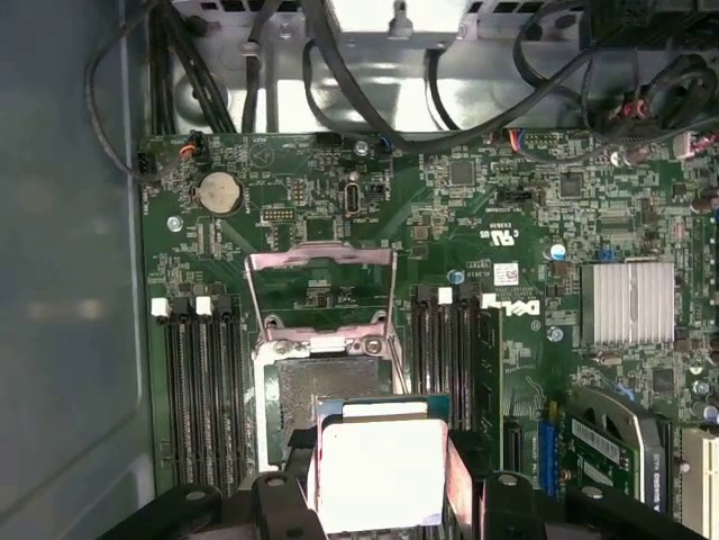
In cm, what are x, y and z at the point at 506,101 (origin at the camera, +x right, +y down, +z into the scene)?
(8.1, -9.6, 24.5)

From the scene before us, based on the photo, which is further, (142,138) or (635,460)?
(142,138)

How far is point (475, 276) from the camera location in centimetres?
23.4

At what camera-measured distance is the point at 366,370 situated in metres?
0.229

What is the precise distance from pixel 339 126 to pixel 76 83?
120 millimetres

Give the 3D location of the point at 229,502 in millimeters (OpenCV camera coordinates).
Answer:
(-31, 54, 104)

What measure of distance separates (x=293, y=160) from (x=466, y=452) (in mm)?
162

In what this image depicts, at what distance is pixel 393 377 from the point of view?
0.760 ft

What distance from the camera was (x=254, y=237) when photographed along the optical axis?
22.7 cm

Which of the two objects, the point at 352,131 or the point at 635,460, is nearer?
the point at 635,460

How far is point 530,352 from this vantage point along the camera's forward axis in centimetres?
23.8

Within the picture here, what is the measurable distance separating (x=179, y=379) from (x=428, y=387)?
12.8 centimetres

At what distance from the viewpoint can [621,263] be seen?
0.762ft

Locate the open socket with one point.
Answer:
[324,397]

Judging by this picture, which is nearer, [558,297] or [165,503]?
[165,503]

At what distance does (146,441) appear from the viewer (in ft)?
0.738

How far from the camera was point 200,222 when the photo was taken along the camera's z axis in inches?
8.84

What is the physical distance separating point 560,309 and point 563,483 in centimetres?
8.7

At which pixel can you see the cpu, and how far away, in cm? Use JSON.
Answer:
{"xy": [378, 468], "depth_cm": 14.4}
